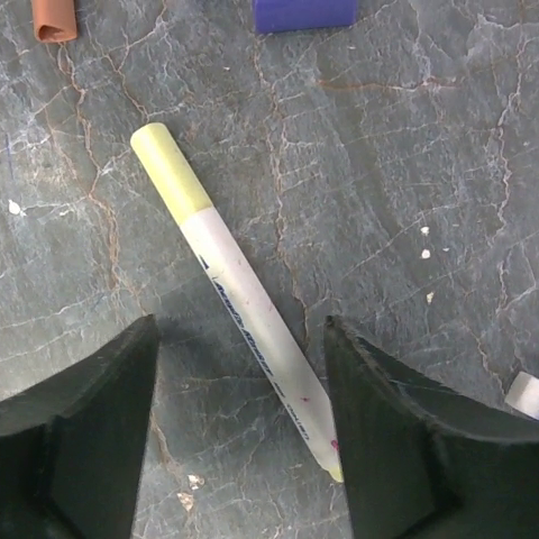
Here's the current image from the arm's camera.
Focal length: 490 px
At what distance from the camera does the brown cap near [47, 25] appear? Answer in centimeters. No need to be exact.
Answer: 15 centimeters
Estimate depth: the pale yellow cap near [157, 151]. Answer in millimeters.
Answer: 147 millimeters
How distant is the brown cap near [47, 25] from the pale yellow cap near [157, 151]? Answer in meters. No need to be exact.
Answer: 0.05 meters
